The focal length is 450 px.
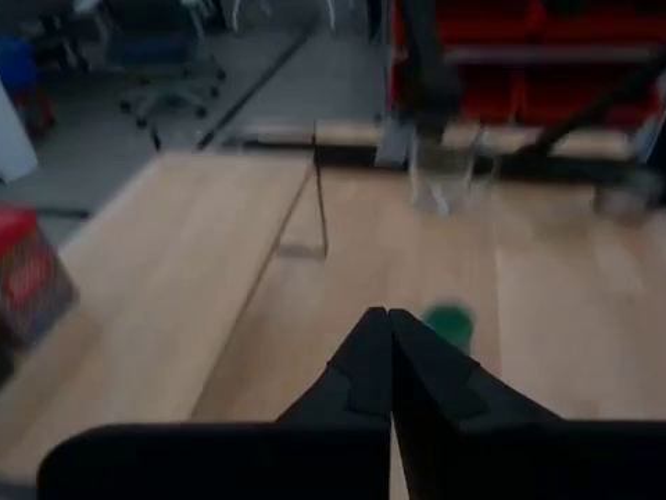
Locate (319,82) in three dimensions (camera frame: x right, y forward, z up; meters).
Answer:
(-0.097, 3.416, 1.267)

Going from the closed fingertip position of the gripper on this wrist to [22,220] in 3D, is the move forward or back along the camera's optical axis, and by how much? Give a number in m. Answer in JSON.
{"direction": "forward", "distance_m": 0.207}

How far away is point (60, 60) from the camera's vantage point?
3934 millimetres

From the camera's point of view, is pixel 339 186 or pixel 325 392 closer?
pixel 325 392

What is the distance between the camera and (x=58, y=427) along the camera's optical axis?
0.906ft

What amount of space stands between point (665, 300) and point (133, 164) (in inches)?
104.34

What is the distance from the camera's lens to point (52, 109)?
11.026ft

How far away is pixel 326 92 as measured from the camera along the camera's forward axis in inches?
128.11

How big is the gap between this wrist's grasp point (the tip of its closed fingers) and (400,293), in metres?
0.446

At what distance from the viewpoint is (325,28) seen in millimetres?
4648

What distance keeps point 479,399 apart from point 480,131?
0.622 meters

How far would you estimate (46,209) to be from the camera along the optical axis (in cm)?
230.7

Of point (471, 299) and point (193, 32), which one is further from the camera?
point (193, 32)

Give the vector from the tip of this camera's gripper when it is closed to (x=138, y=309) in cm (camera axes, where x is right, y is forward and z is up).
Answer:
(-16.6, 24.6, -2.6)

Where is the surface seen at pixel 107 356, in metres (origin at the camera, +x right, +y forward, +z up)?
(-0.159, 0.321, -0.075)

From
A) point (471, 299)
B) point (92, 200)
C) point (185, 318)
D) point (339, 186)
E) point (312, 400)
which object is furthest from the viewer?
point (92, 200)

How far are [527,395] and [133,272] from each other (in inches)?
15.03

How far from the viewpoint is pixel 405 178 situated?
0.749m

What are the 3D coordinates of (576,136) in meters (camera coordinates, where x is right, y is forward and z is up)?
(0.442, 0.795, 0.205)

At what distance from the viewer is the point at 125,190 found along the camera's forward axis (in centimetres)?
50.3

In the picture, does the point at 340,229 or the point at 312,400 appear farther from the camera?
the point at 340,229

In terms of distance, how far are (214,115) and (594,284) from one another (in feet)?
9.575

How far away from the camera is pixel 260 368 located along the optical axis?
0.481 metres

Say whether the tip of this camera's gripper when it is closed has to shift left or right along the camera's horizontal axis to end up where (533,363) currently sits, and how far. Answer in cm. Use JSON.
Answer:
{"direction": "right", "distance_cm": 19.3}

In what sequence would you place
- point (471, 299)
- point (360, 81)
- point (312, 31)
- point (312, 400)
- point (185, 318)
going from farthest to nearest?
point (312, 31) > point (360, 81) > point (471, 299) > point (185, 318) > point (312, 400)

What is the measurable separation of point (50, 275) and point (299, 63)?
12.507ft

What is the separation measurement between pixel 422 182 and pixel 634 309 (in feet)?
1.023
